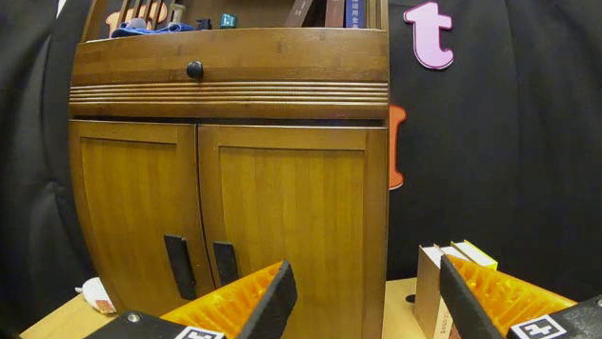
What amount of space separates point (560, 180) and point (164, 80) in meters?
1.241

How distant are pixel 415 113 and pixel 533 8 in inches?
32.31

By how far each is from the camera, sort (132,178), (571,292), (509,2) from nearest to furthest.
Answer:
(132,178) < (571,292) < (509,2)

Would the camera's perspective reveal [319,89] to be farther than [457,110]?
No

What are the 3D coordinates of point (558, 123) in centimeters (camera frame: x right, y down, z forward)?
(94.6, -15.1, 82.0)

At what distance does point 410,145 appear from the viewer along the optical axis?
1.023m

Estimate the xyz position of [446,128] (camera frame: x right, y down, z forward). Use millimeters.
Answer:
(531, -162, 1016)

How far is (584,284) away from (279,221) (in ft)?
3.449

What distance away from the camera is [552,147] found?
2.809ft

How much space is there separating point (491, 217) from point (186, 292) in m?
1.131

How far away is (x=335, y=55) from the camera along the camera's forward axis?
0.427 m

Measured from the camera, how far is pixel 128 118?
0.456 m

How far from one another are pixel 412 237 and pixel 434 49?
32.25 inches

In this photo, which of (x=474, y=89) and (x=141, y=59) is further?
(x=474, y=89)

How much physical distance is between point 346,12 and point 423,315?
2.987 feet

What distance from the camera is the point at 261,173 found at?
47.4 centimetres

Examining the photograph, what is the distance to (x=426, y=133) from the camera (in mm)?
1018

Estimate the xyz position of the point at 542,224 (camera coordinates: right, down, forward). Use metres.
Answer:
(0.907, 0.297, 0.900)

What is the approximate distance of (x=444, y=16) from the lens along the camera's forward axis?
962 mm

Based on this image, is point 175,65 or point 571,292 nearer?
point 175,65

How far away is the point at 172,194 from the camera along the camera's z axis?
0.482m

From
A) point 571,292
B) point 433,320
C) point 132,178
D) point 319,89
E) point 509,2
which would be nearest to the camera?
point 319,89

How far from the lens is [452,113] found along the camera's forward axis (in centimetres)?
100.9
